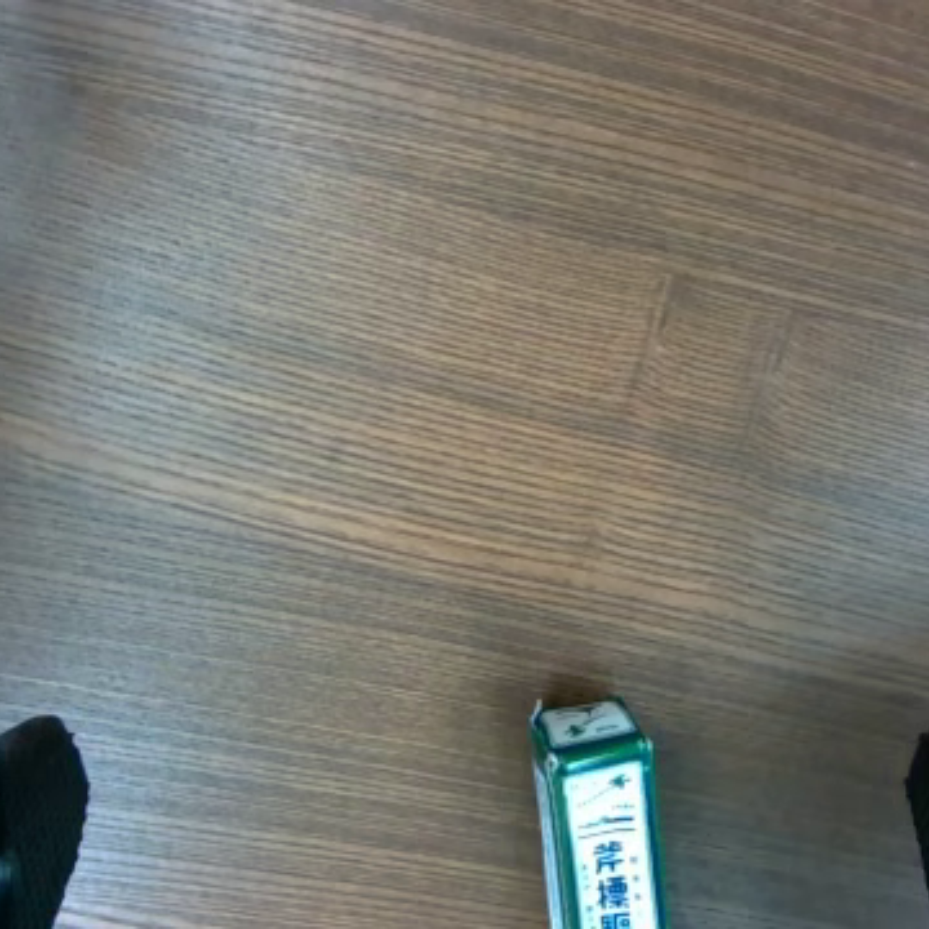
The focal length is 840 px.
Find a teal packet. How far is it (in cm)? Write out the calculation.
Position in the image: (594, 752)
Opposite edges: (544, 821), (654, 811)
Span in pixels = √((654 − 544)² + (821 − 811)²) = 110 px
Actual span ≈ 3.0 cm
Distance = focal length × actual span ÷ span in pixels = 840 × 3.0 ÷ 110 = 22.9 cm
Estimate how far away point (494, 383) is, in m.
0.23
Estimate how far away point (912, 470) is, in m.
0.25
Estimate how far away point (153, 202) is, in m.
0.22
